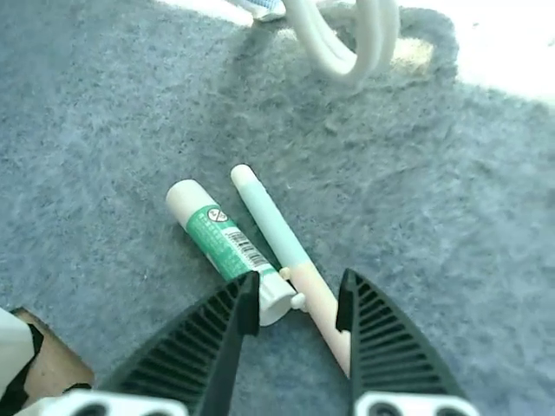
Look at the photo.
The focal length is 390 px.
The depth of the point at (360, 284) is 12.0 cm.
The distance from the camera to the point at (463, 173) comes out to 16.3 cm.
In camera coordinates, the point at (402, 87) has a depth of 18.8 cm.
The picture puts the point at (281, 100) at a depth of 20.9 cm.
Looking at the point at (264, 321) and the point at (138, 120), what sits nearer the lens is the point at (264, 321).
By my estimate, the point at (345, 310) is 11.6 cm from the camera.
